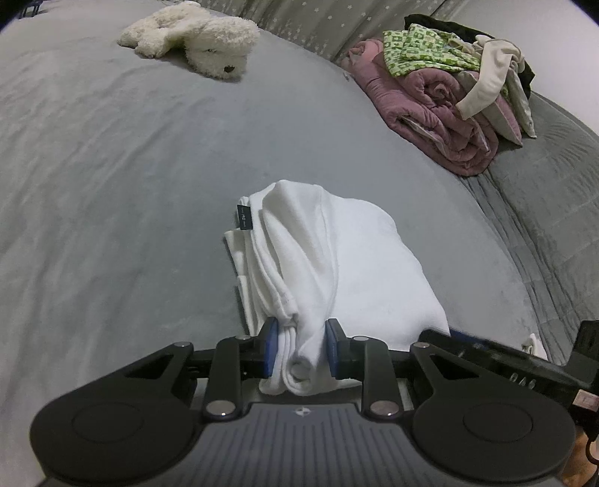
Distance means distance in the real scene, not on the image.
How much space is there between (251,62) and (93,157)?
0.543 metres

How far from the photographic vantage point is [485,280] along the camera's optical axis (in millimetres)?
503

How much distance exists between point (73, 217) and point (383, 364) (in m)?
0.210

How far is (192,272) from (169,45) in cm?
44.2

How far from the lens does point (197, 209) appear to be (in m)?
0.217

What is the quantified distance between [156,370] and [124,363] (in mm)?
70

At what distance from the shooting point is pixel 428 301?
202mm

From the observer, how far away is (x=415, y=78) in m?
0.752

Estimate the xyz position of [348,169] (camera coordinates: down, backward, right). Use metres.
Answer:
(-0.141, -0.426, 0.075)

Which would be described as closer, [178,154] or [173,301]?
[173,301]

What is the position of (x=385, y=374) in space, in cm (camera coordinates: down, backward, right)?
(3.5, -7.5, 2.5)

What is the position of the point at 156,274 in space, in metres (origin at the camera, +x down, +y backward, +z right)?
(0.012, -0.166, -0.097)

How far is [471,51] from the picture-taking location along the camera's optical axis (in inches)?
27.94

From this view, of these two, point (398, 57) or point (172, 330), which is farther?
point (398, 57)

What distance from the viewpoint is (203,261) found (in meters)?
0.194

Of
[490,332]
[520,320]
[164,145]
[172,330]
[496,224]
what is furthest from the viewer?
[496,224]

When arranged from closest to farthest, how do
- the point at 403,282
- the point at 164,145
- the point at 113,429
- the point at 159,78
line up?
the point at 113,429 → the point at 403,282 → the point at 164,145 → the point at 159,78

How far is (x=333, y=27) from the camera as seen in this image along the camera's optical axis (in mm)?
1773

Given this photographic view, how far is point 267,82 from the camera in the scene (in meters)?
0.502

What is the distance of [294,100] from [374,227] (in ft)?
1.326

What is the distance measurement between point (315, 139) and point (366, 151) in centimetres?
15.2

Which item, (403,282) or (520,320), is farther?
(520,320)

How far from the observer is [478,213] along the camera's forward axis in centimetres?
83.2
